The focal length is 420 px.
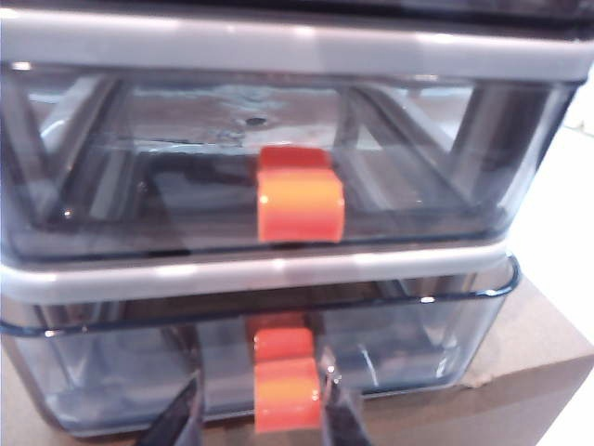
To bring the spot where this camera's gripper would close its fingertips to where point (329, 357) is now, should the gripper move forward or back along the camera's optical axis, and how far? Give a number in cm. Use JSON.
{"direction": "forward", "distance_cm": 3.2}

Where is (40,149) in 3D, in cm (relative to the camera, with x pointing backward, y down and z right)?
(-8.7, -1.5, -5.4)

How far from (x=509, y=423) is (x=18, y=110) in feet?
0.64

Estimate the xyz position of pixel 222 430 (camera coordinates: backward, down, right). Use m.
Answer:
(-0.134, 0.066, -0.026)

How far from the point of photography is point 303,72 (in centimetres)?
8.1

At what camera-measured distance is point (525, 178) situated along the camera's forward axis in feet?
0.36

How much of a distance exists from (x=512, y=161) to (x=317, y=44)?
6.0cm

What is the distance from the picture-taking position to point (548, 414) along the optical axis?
0.586 feet

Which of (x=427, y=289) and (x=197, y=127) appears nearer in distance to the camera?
(x=197, y=127)

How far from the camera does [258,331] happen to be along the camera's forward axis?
4.64 inches

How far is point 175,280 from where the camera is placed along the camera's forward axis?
0.324 feet

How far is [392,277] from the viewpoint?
112 mm

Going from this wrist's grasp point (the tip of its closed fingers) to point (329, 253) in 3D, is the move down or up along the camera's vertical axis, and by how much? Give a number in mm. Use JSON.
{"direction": "up", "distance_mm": 30}

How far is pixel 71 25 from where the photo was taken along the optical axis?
0.07m

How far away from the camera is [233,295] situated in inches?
4.60

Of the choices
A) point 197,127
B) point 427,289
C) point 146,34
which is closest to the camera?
point 146,34

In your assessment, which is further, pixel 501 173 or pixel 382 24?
pixel 501 173

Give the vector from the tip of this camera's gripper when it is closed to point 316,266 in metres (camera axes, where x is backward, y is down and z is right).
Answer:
(-0.011, -0.027, 0.012)

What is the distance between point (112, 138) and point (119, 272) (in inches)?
1.17

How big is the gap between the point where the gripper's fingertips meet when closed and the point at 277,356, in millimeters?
15

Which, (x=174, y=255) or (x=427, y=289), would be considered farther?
(x=427, y=289)

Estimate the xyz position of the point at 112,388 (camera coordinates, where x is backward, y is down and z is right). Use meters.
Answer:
(-0.119, 0.046, -0.054)

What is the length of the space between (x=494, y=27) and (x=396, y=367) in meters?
0.10

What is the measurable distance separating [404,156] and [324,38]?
0.04 metres

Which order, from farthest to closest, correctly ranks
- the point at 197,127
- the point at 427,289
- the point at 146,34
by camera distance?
the point at 427,289, the point at 197,127, the point at 146,34

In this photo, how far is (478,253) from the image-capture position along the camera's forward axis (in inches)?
4.52

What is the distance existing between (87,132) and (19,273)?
3.5 centimetres
